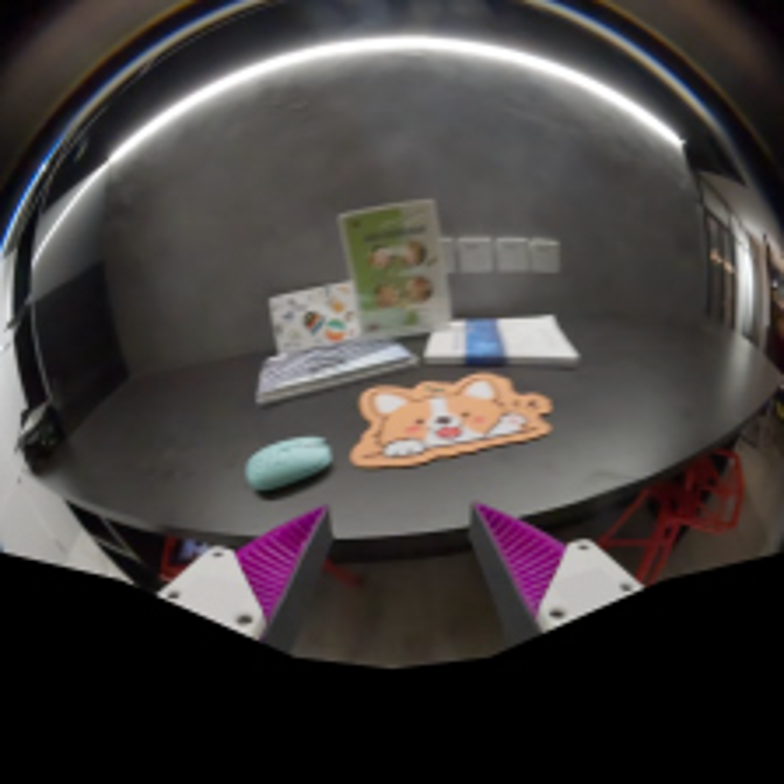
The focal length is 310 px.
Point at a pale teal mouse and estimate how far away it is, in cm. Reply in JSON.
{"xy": [281, 463], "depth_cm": 31.3}
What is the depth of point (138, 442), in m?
0.43
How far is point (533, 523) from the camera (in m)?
0.26
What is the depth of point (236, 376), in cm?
65.6
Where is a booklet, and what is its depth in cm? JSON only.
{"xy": [393, 250], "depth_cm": 62.7}
